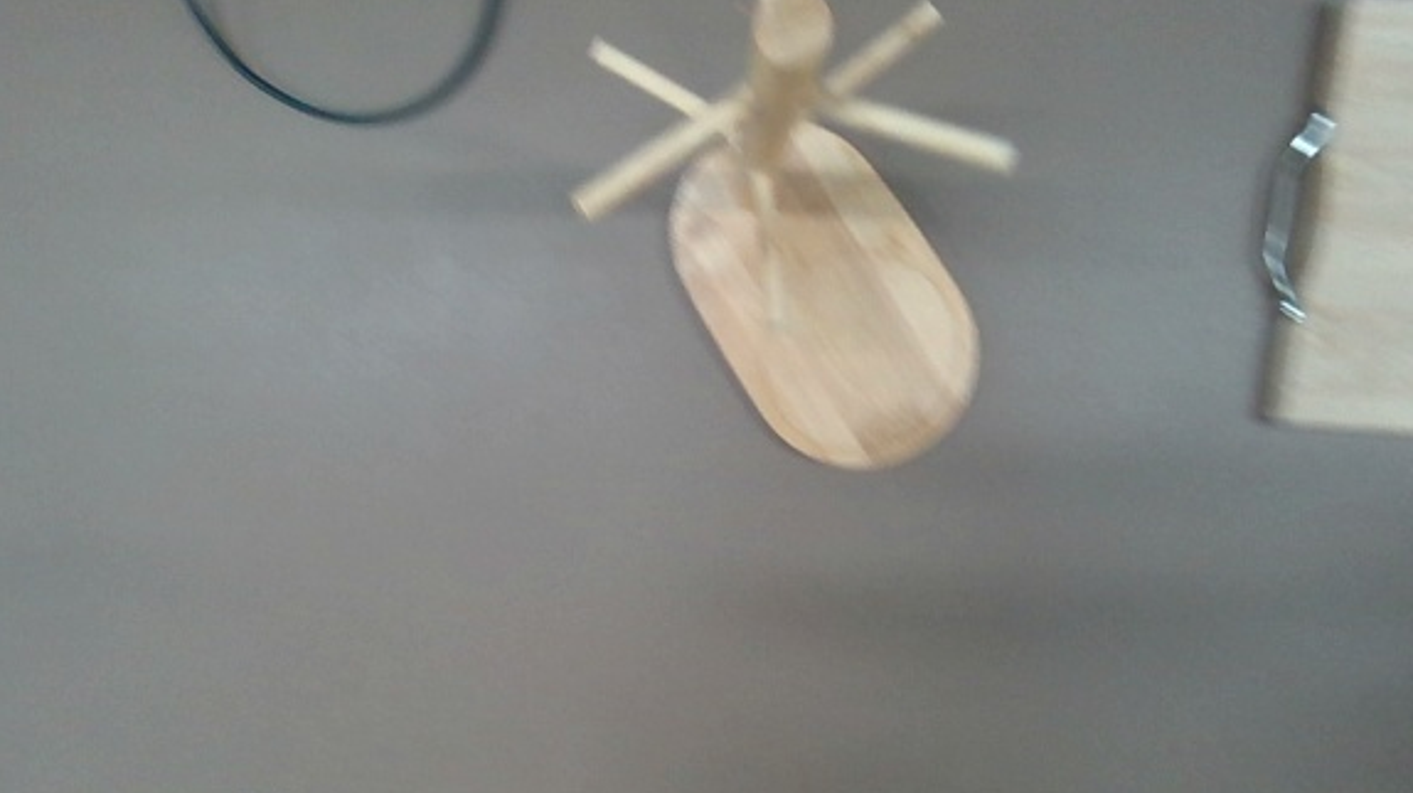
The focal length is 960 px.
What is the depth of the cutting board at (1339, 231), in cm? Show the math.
Physical span ~ 23.8 cm
Edges: (1339, 6), (1339, 427)
Apparent span = 427 - 6 = 421 px
Distance = focal length * physical span / apparent span = 960 * 23.8 / 421 = 54.3 cm
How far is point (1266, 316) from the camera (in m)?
0.57
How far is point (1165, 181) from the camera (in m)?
0.56
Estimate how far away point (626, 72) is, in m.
0.43
